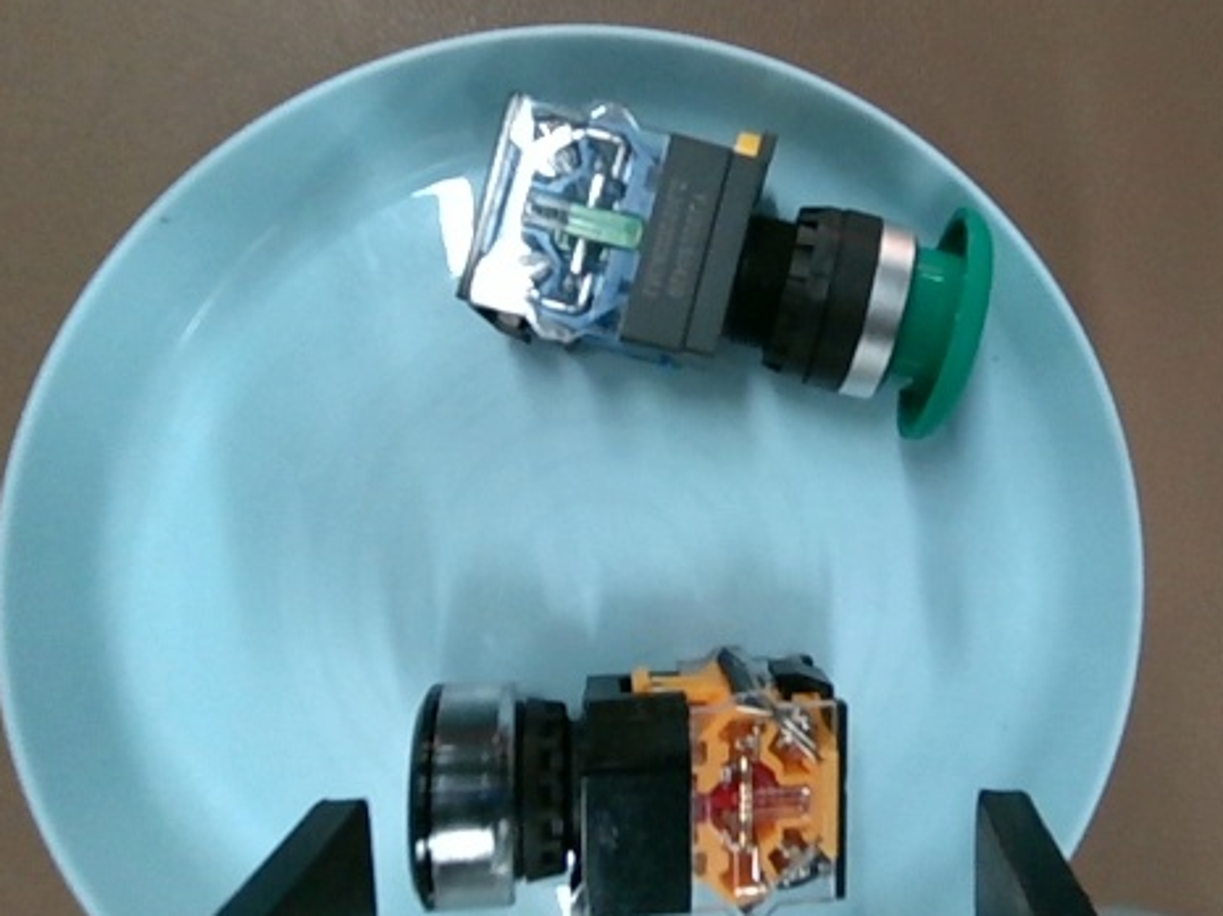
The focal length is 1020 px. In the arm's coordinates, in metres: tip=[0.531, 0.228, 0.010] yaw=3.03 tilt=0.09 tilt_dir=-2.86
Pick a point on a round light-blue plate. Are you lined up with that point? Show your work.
Round light-blue plate: pixel (188, 551)
Going straight down, the gripper lands at: (681, 816)
Gap right in the image ~ -0.083 m
Gap up in the image ~ 0.043 m
Image right, in the arm's axes = (cos(yaw), sin(yaw)) = (cos(3.03), sin(3.03)) = (-0.994, 0.111)
Image up, in the arm's axes = (-sin(yaw), cos(yaw)) = (-0.111, -0.994)
Move = gap right * image right + gap up * image up = -0.083 * (-0.994, 0.111) + 0.043 * (-0.111, -0.994) = (0.078, -0.052) m
New position = tip + move = (0.531, 0.228) + (0.078, -0.052) = (0.609, 0.176) m
Distance to move = sqrt(0.078**2 + (-0.052)**2) = 0.094 m
Lined up (within 0.02 m)? 0.094 >= 0.02, so no
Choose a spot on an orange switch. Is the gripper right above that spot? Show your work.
Orange switch: pixel (635, 798)
Going straight down, the gripper lands at: (681, 816)
Gap right in the image ~ -0.007 m
Gap up in the image ~ 0.006 m
Image right, in the arm's axes = (cos(yaw), sin(yaw)) = (cos(3.03), sin(3.03)) = (-0.994, 0.111)
Image up, in the arm's axes = (-sin(yaw), cos(yaw)) = (-0.111, -0.994)
Move = gap right * image right + gap up * image up = -0.007 * (-0.994, 0.111) + 0.006 * (-0.111, -0.994) = (0.006, -0.007) m
New position = tip + move = (0.531, 0.228) + (0.006, -0.007) = (0.537, 0.221) m
Distance to move = sqrt(0.006**2 + (-0.007)**2) = 0.009 m
Lined up (within 0.02 m)? 0.009 < 0.02, so yes
